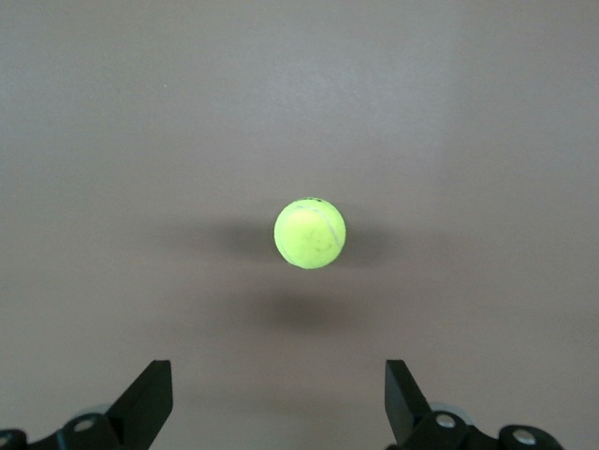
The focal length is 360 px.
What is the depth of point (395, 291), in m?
0.375
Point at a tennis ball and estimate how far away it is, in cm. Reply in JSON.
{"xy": [309, 225], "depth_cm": 31.2}
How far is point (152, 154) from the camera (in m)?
0.356
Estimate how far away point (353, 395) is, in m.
0.400
